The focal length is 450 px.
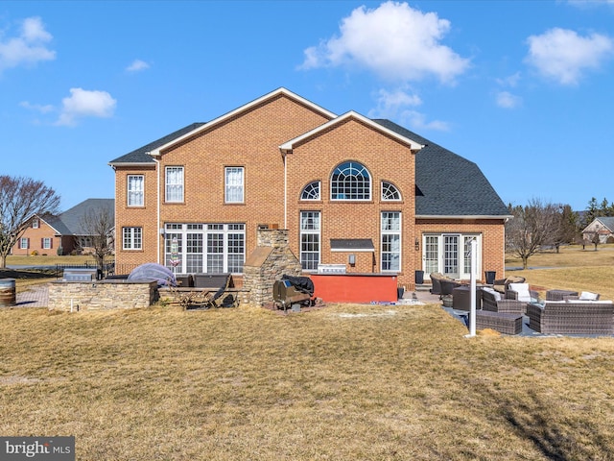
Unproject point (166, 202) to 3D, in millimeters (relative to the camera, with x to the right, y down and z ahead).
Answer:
(-7890, -1589, 25156)

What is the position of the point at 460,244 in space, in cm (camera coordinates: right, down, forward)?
(848, 77, 2467)

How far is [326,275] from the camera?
760 inches

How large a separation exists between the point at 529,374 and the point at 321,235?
14529 mm

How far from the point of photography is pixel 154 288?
18.3 m

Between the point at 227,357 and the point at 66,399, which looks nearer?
the point at 66,399

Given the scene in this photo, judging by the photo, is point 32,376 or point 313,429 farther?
point 32,376

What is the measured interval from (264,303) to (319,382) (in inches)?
363

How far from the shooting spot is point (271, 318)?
15789 mm

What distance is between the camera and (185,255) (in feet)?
82.0

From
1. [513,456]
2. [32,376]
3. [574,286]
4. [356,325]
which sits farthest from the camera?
[574,286]

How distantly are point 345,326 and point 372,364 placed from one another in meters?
4.19

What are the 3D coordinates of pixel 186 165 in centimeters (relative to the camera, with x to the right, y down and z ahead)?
(-676, -364, 2517)

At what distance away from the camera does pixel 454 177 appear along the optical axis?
1081 inches

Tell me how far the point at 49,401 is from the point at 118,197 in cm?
2025

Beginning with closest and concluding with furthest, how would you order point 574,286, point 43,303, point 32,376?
point 32,376, point 43,303, point 574,286

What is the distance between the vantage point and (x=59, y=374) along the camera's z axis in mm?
9766

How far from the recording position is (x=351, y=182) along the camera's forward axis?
75.9 feet

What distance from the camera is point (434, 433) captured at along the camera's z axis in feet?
21.1

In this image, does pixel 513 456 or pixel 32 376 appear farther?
pixel 32 376

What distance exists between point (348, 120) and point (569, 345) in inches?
596

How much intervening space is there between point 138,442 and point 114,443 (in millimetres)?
337

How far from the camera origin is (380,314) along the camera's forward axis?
16203mm
